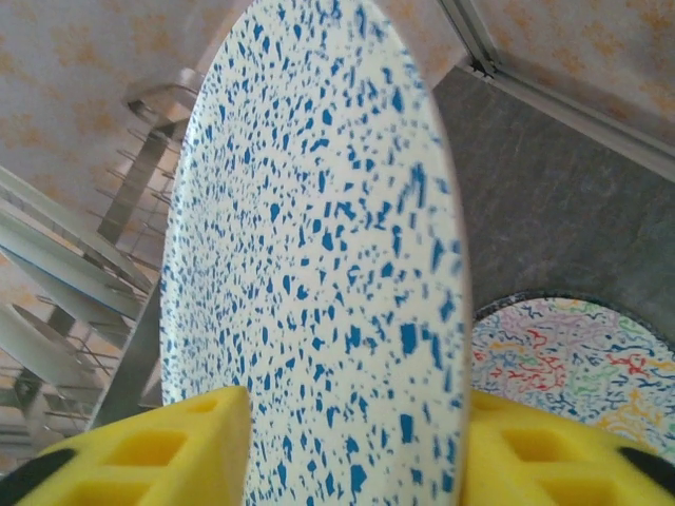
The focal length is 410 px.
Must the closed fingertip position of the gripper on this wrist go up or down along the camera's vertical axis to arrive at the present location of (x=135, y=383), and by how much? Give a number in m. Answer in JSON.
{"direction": "down", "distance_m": 0.075}

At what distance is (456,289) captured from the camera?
7.4 centimetres

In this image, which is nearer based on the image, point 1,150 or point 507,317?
point 507,317

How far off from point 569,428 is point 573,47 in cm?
60.8

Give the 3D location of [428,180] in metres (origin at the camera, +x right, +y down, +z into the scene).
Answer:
(0.018, -0.014, 0.083)

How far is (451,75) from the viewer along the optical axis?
2.429ft

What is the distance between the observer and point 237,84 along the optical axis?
19.0cm

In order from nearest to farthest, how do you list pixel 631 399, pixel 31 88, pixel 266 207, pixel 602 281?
1. pixel 266 207
2. pixel 631 399
3. pixel 602 281
4. pixel 31 88

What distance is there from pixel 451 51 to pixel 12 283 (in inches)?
33.49

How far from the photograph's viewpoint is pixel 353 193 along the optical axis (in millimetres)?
110

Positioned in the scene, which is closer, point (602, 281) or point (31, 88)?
point (602, 281)

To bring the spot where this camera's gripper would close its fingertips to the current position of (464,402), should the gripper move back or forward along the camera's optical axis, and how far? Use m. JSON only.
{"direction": "back", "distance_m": 0.025}

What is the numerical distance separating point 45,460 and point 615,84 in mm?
653

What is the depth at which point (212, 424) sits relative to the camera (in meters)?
0.072

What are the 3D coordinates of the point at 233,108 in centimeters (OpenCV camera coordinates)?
(-5.2, -6.8, 19.9)

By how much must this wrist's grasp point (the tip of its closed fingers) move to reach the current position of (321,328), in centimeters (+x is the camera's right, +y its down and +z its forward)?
(-0.7, -1.1, 3.2)

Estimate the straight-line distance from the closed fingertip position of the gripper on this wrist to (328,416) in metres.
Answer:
0.028

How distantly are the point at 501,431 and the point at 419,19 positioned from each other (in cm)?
73.1

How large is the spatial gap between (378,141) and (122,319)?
332mm

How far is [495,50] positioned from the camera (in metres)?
0.715

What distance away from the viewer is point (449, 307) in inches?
2.94

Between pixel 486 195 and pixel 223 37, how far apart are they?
439 mm

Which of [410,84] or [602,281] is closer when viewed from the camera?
[410,84]

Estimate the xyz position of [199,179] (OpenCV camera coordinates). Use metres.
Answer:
(-0.083, -0.041, 0.242)

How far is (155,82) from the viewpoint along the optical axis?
419mm

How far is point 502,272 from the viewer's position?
54.0cm

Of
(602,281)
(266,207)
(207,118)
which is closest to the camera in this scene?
(266,207)
